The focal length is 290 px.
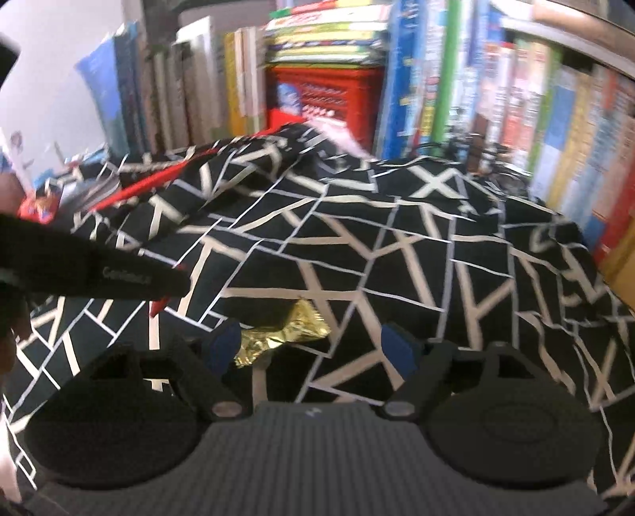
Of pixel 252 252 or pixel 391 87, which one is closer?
pixel 252 252

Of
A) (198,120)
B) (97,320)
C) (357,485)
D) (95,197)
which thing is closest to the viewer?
(357,485)

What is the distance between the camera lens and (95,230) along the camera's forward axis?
0.271m

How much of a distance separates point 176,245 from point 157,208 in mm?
51

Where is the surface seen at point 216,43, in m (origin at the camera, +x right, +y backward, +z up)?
(-0.157, -0.369, 0.336)

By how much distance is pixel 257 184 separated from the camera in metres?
0.370

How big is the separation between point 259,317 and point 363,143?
302mm

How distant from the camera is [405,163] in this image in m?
0.350

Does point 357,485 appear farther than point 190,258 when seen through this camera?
No

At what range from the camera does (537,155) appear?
10.74 inches

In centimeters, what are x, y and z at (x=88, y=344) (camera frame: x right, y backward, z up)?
(-21.1, -20.8, -8.6)

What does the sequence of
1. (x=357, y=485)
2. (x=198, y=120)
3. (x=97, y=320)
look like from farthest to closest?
1. (x=198, y=120)
2. (x=97, y=320)
3. (x=357, y=485)

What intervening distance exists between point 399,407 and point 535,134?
0.362m

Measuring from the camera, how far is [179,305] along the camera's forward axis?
0.794 ft

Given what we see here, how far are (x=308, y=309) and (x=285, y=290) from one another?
4.3cm

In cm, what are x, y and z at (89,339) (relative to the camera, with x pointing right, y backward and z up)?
(-21.3, -21.2, -8.3)

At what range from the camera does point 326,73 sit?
1.224ft

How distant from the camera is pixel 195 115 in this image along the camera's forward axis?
419 millimetres

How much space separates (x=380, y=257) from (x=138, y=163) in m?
0.345

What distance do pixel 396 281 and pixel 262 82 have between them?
0.417 metres

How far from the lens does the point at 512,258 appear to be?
0.265 meters

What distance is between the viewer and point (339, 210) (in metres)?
0.331
